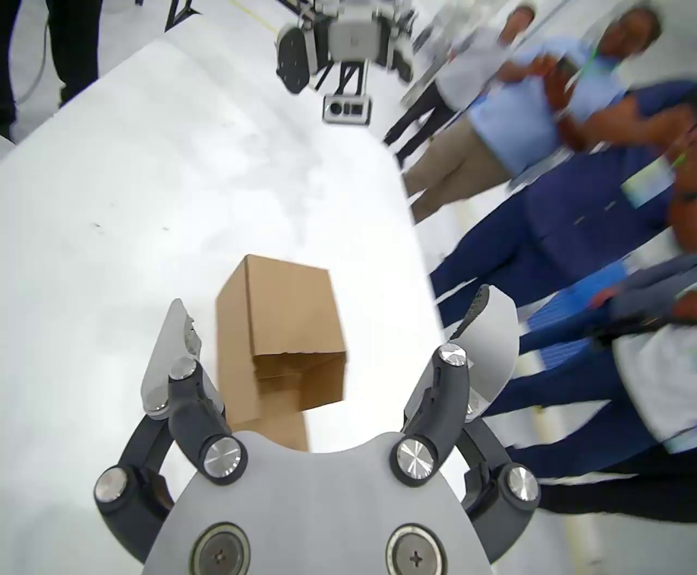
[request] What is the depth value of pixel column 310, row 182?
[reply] Looks like 44.0 cm.
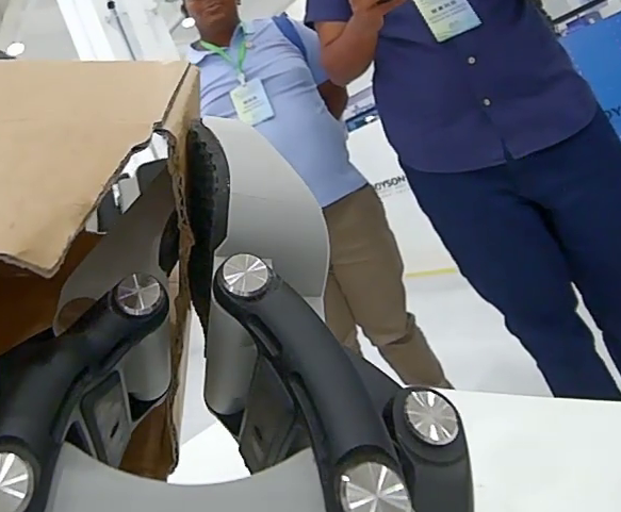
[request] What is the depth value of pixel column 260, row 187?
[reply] Looks like 10.7 cm.
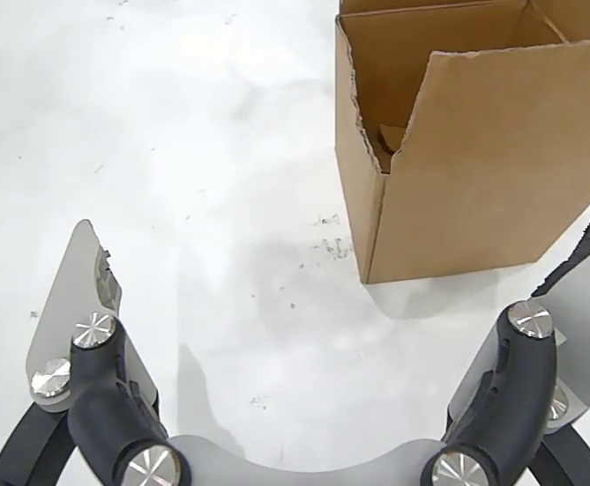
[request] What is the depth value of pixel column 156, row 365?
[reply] Looks like 18.3 cm.
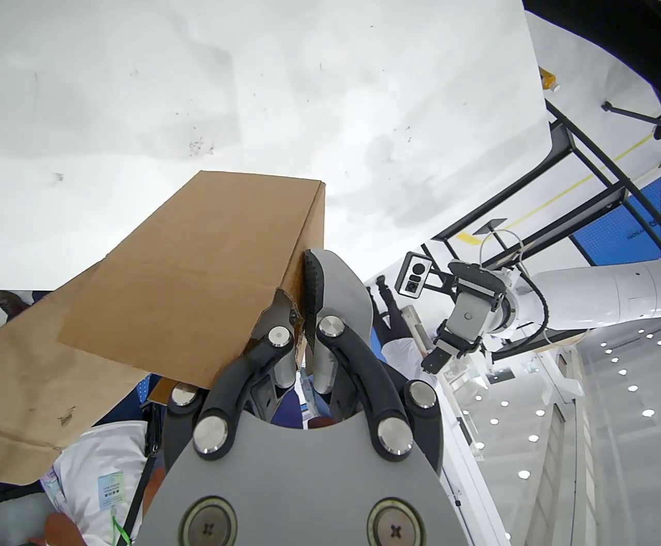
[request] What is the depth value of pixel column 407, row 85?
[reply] Looks like 25.3 cm.
